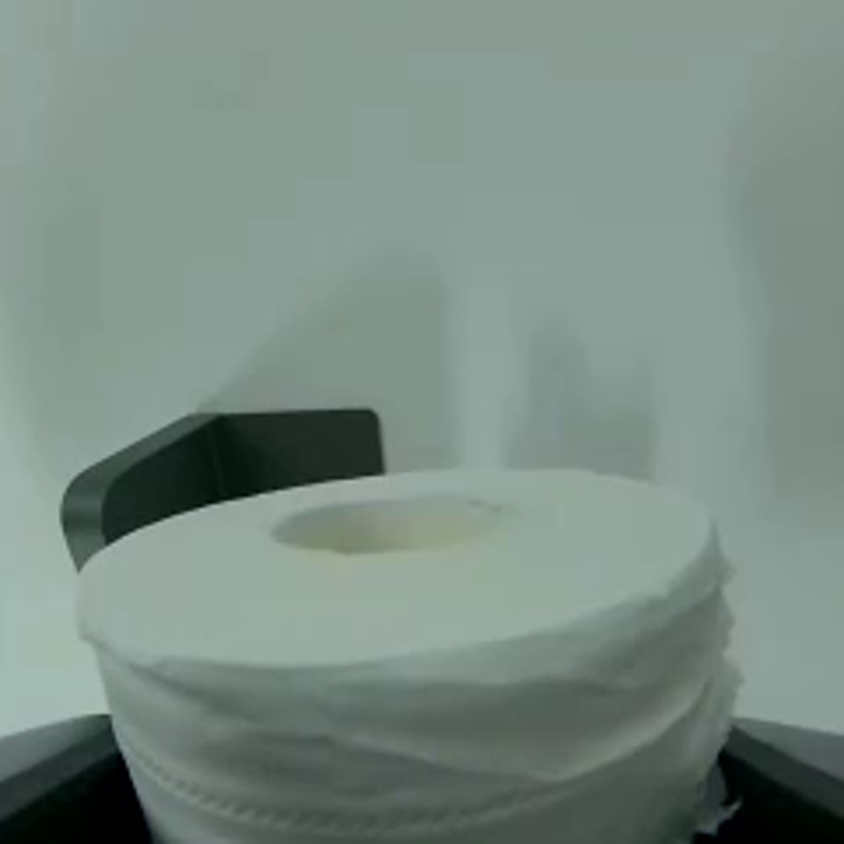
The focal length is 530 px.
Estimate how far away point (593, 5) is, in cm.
14.3
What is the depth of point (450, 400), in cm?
21.4
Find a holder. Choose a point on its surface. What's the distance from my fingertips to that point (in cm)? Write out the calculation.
Where the fingertips would meet: at (380, 695), depth ≈ 10.7 cm
Holder: at (211, 471), depth ≈ 21.9 cm
Forward = object depth - fingertip depth = 21.9 - 10.7 = 11.2 cm
Right of the fingertips ≈ -7.9 cm
Down from the fingertips ≈ -4.3 cm
Distance = sqrt(forward^2 + right^2 + down^2) = sqrt(11.2^2 + (-7.9)^2 + (-4.3)^2) = 14.4 cm
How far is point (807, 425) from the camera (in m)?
0.19
